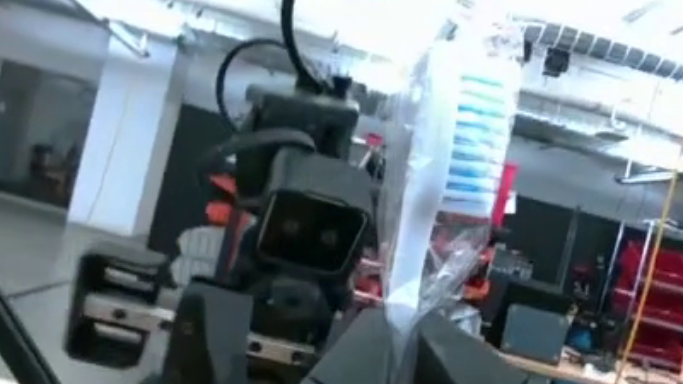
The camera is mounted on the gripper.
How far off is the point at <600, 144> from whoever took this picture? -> 4.640 m
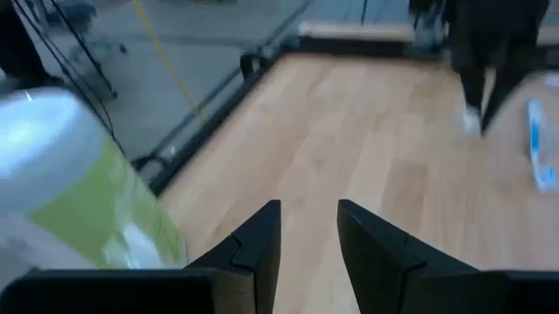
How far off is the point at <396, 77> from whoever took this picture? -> 0.545 m
